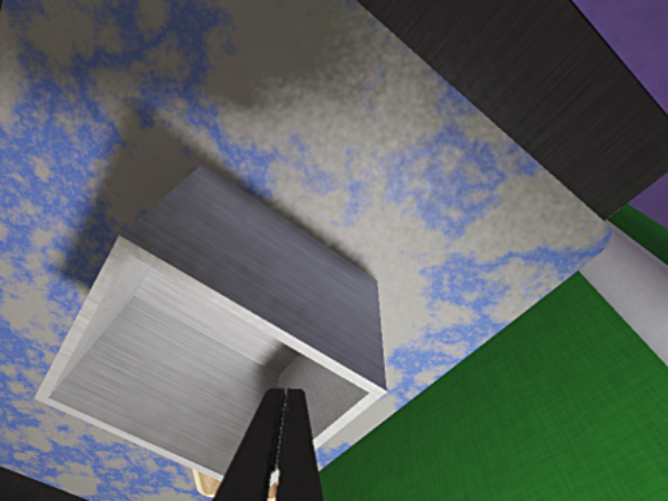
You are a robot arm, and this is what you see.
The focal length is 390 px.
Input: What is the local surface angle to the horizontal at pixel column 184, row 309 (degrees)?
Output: 0
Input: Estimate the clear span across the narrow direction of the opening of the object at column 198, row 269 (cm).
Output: 12.9
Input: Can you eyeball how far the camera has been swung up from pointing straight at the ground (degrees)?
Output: 30
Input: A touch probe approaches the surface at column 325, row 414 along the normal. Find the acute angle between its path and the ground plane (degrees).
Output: 0
